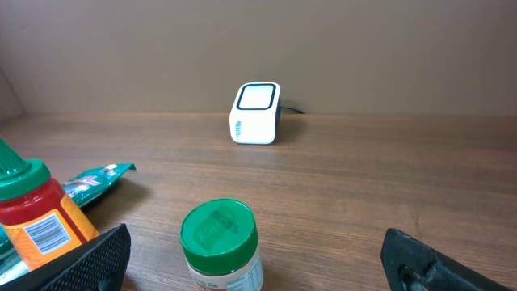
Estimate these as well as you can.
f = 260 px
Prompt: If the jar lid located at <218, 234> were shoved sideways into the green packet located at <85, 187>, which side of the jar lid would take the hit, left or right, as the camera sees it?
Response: Left.

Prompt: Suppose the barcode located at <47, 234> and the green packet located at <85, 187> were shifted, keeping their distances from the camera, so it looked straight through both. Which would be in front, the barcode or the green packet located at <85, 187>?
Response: The barcode.

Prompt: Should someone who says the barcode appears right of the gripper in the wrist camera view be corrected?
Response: Yes.

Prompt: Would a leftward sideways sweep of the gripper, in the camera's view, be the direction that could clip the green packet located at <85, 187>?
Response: Yes.

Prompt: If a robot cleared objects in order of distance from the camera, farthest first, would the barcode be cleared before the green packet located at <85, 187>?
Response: No.

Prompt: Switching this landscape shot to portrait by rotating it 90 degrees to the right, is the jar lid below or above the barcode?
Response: Below.

